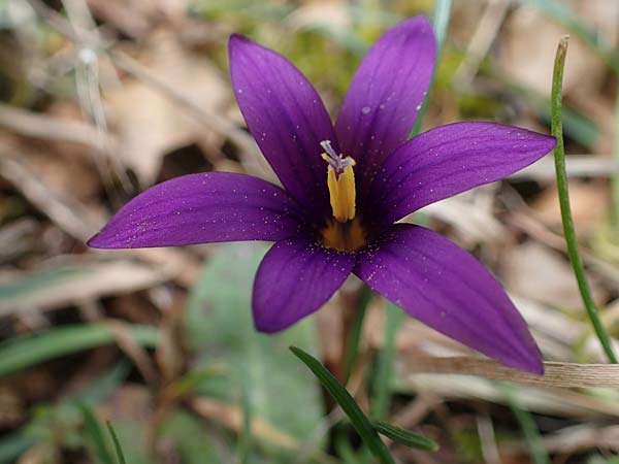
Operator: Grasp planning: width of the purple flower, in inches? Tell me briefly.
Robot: I'd put it at 1.0 in.
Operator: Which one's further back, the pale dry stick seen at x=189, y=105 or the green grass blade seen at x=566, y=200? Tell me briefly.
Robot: The pale dry stick is more distant.
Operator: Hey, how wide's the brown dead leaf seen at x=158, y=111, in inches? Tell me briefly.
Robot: Maybe 0.5 in.
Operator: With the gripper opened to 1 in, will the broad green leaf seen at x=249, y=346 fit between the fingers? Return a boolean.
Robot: True
